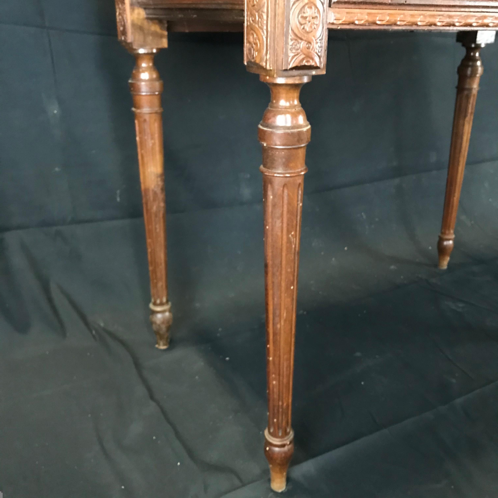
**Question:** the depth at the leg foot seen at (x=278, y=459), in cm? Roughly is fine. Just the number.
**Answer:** 110

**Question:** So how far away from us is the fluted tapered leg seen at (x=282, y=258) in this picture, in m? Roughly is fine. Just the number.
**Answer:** 1.00

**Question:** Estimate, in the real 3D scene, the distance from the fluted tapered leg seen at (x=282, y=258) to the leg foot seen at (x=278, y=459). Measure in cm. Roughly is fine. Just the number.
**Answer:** 30

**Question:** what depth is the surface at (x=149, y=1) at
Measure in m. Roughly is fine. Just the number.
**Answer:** 1.19

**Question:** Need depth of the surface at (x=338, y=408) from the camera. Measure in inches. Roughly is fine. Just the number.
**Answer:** 51

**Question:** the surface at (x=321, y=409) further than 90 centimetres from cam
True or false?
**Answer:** True

